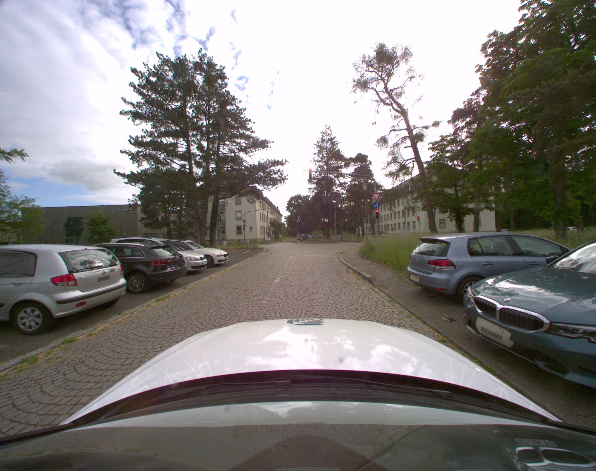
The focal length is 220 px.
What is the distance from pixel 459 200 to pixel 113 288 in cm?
3102

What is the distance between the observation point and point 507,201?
19771 mm

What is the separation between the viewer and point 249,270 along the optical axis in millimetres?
10244

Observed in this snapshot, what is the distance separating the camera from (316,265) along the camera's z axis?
11.3 meters

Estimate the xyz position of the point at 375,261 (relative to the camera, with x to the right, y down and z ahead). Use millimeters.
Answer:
(3535, 1293, 10806)

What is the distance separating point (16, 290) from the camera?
3790mm

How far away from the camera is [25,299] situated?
382cm

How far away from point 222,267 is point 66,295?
8113mm

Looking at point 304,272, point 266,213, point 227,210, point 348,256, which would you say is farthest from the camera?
point 266,213

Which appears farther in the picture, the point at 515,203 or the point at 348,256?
the point at 515,203

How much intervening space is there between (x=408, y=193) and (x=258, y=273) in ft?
56.7

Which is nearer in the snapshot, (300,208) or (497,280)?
(497,280)

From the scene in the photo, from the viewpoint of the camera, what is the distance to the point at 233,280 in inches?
321

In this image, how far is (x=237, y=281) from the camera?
7.76 m

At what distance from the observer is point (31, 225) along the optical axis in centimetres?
3119

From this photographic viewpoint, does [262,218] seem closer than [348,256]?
No

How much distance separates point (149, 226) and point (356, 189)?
40.1 m

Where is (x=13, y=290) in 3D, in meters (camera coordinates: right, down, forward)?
(-4.92, 0.95, 3.80)

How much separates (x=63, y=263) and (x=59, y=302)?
0.69 metres

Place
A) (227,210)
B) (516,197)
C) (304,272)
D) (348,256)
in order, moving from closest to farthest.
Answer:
(304,272) < (348,256) < (516,197) < (227,210)

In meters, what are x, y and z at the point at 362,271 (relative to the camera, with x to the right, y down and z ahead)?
(2.30, 1.40, 8.43)

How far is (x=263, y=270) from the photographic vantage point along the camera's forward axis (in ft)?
33.5

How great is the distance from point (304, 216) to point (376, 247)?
155 ft
